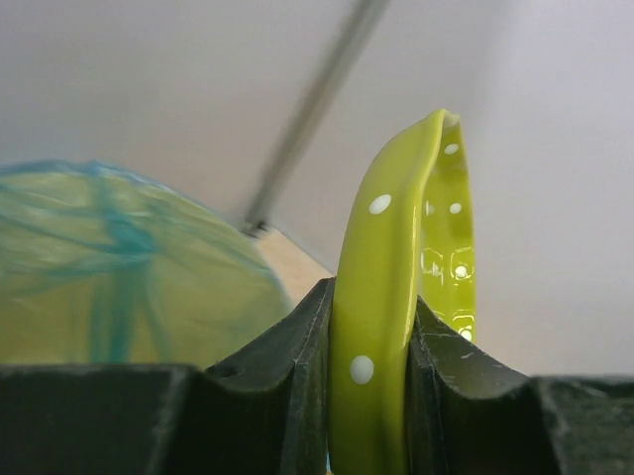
Operator: In this image, which is closer: the spot at (x=132, y=321) or the spot at (x=330, y=382)?
Robot: Looks like the spot at (x=330, y=382).
Operator: what's the real distance the spot at (x=132, y=321) to the spot at (x=333, y=303)
Robot: Close to 34.0 centimeters.
Operator: In the actual world, the spot at (x=557, y=231) is how far from the spot at (x=203, y=219)?
Robot: 48.2 centimeters
Operator: delta depth the spot at (x=94, y=240) vs the spot at (x=333, y=303)?
Robot: Just about 23.5 centimeters.
Operator: distance the spot at (x=94, y=240) and the spot at (x=134, y=34)
Robot: Best guess: 15.9 centimeters.
